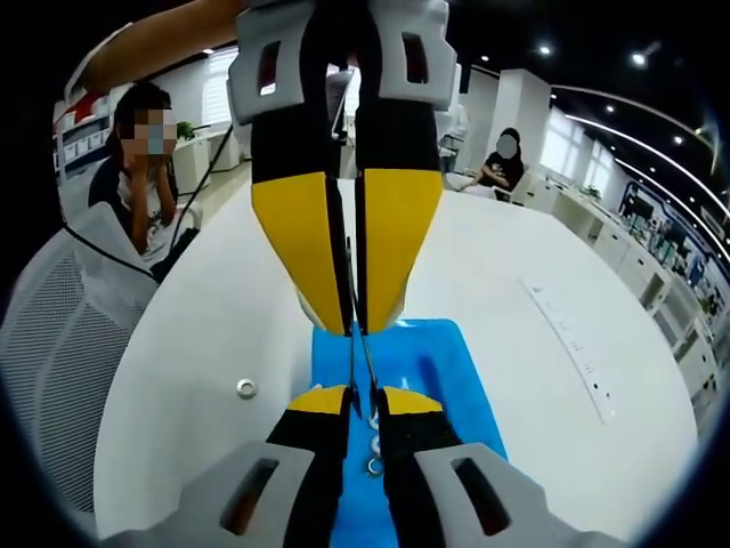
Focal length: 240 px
Q: Which is nearer in depth, the spot at pixel 525,446 or the spot at pixel 254,283?
A: Pretty sure it's the spot at pixel 525,446.
Q: Which is nearer in depth, the spot at pixel 537,111 or the spot at pixel 479,380?
A: Pretty sure it's the spot at pixel 479,380.
Q: Which is nearer in depth, the spot at pixel 476,270 or the spot at pixel 390,451?
A: Pretty sure it's the spot at pixel 390,451.
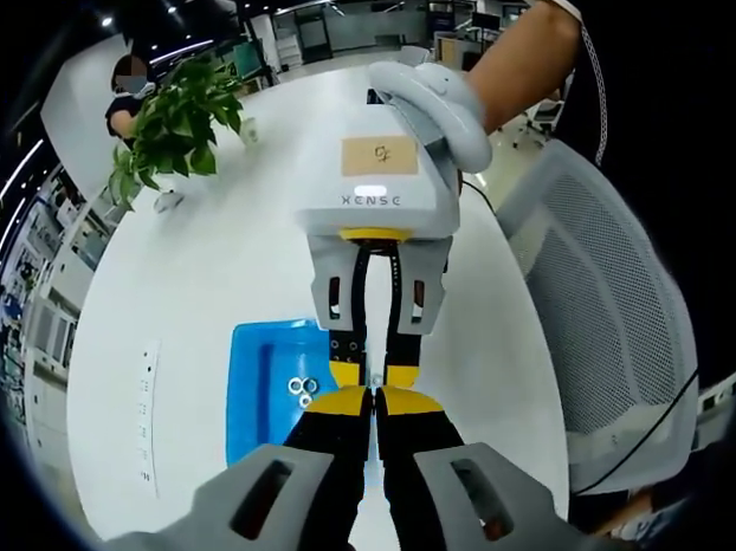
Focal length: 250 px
Q: Which is nearer in depth, the spot at pixel 302,456 or the spot at pixel 562,235?
A: Pretty sure it's the spot at pixel 302,456.
Q: Which is nearer in depth, the spot at pixel 424,212 or the spot at pixel 370,344?
A: Pretty sure it's the spot at pixel 424,212.
Q: Which is nearer in depth, the spot at pixel 240,445 or the spot at pixel 266,308?
A: Pretty sure it's the spot at pixel 240,445.
